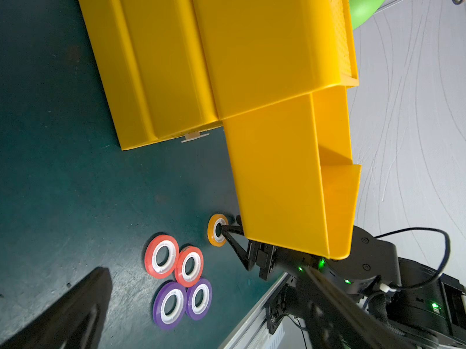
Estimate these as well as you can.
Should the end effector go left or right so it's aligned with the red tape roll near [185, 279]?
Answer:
Left
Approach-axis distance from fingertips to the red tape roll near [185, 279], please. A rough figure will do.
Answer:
Approximately 12 cm
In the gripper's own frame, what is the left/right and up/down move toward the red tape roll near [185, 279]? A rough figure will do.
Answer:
Left 3 cm, then down 18 cm
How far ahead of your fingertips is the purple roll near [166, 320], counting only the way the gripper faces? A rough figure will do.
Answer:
Approximately 8 cm
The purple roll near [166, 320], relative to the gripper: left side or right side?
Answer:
Left
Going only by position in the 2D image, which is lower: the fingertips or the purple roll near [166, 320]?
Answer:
The purple roll near [166, 320]
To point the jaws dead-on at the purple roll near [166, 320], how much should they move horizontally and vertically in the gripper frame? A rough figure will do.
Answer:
Left 5 cm, then down 20 cm
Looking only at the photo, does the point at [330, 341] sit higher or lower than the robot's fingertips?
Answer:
Lower
